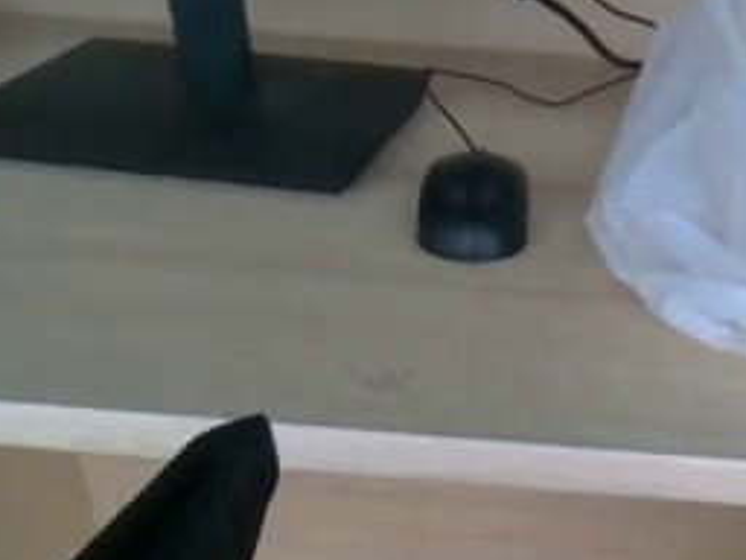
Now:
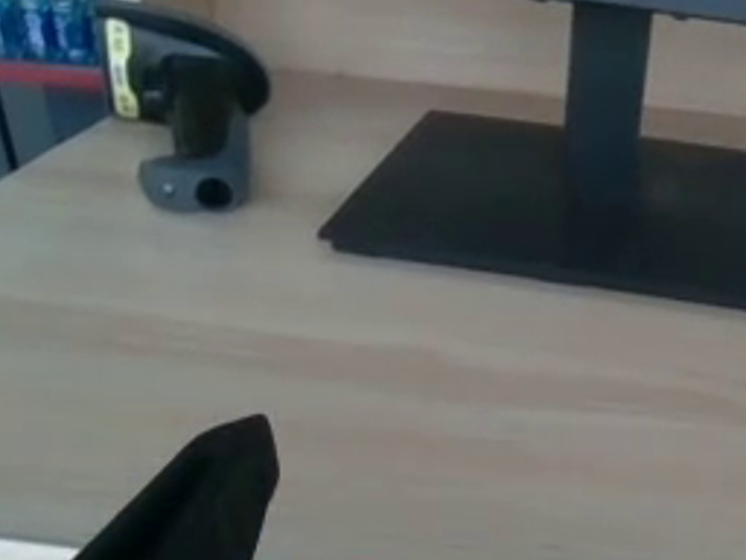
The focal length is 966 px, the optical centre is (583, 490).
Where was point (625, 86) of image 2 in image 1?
[225, 6]
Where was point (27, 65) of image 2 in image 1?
out of view
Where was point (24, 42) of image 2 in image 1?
out of view
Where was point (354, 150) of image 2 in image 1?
[11, 73]
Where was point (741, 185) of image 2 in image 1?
[359, 93]
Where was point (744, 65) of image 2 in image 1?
out of view
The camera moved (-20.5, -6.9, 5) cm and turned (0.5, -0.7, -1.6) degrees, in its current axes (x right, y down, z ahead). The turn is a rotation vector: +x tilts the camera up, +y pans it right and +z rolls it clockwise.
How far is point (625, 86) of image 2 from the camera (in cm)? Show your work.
Same point in image 1: (225, 6)
Lens distortion: too large to triangulate
Depth by eye ≈ 46.7 cm
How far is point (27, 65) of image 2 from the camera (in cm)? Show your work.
Same point in image 1: out of view, so can't triangulate
Depth by eye ≈ 164.5 cm
